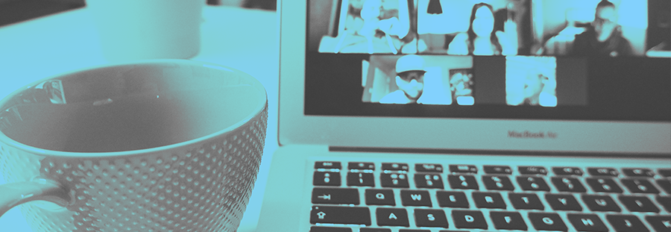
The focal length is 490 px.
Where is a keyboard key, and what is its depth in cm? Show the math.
Pixel: (340, 215)
Edge pixels: (310, 214), (370, 216)
Size in pixels = sqrt((370 - 310)^2 + (216 - 214)^2) = 60 px
Actual size ≈ 3.0 cm
Depth = focal length * actual size / size in pixels = 490 * 3.0 / 60 = 24.5 cm
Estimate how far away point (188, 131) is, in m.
0.259
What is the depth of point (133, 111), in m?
0.250
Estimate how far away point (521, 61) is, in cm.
32.0
